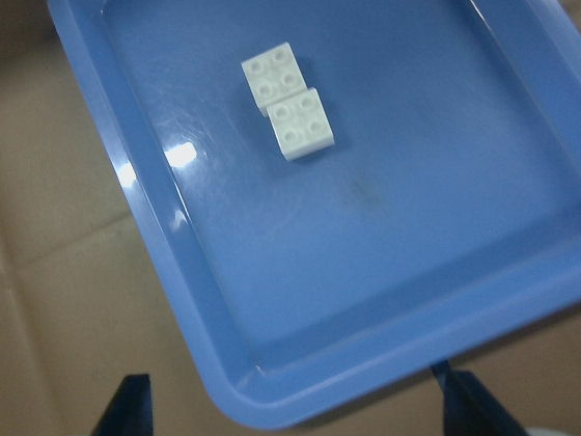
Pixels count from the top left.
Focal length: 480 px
Whether the tray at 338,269 is to the gripper's right. Write 1 for yes and 0 for no. 1
how far to the block at 274,77 from the fingertips
Report lengths in inches. Digits only. 7.5
Along the gripper frame's vertical axis, how far is the tray from where the gripper points? Report lengths in inches. Digits only. Use signs: + is up. 0.4
